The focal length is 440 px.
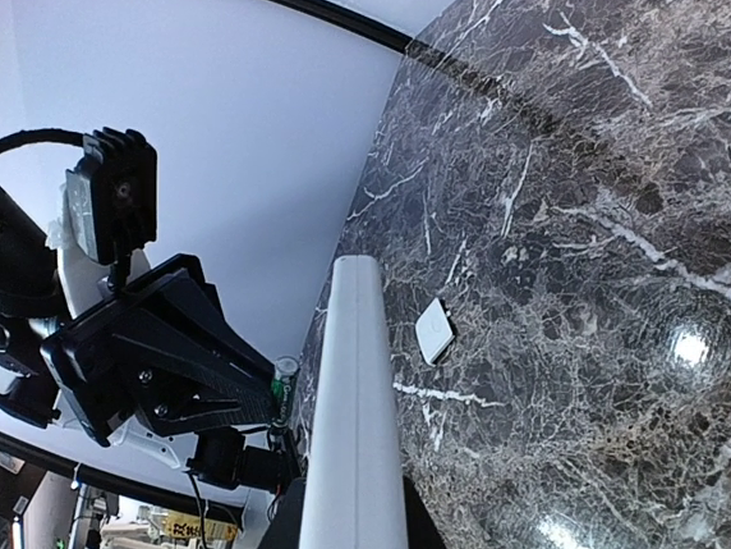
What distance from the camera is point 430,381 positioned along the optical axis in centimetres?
32.6

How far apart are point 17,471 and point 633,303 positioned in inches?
45.24

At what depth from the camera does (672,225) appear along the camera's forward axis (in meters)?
0.164

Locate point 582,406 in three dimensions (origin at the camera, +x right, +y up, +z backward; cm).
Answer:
(10.3, -6.2, -18.5)

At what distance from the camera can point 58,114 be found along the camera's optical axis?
0.623 meters

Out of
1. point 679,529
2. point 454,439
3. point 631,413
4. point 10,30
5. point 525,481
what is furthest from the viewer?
point 10,30

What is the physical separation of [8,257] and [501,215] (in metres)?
0.317

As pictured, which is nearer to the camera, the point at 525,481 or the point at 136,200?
the point at 136,200

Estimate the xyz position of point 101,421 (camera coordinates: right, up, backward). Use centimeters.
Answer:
(-12.8, -7.2, -17.8)

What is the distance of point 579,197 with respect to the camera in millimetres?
230

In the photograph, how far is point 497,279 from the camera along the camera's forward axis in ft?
0.938

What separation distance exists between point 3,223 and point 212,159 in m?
0.568

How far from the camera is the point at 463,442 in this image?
0.262m

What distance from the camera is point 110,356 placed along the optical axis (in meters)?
0.169

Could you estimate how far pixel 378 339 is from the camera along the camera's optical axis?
10.6 cm

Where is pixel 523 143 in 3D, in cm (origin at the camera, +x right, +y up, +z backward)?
(11.7, 9.6, -30.0)

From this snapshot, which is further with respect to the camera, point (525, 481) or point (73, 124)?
point (73, 124)

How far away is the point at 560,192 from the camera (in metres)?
0.247

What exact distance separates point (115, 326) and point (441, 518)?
223mm

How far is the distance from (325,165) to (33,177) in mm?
548

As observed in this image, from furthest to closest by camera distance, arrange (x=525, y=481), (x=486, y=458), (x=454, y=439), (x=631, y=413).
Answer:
1. (x=454, y=439)
2. (x=486, y=458)
3. (x=525, y=481)
4. (x=631, y=413)

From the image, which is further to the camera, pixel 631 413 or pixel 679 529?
pixel 631 413

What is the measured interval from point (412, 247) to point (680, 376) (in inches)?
12.46
